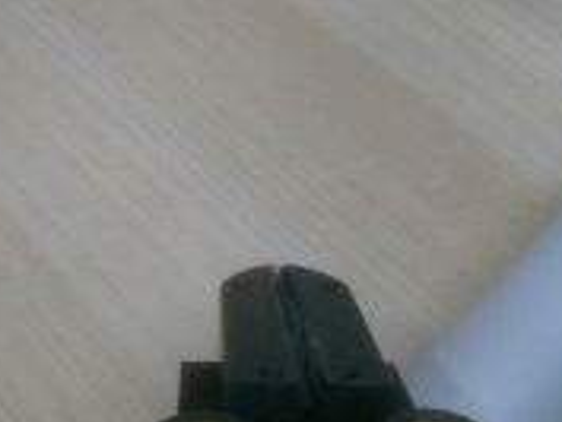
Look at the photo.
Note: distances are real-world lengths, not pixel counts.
Can you measure point (192, 157) to point (515, 379)? Round it. Write numbers in words.
Eight centimetres.
Tell me the distance from the viewpoint to point (515, 379). Round it. Write numbers in words.
Ten centimetres.
Which is at a greater distance from the camera, point (26, 26) or point (360, 420)?
Point (26, 26).
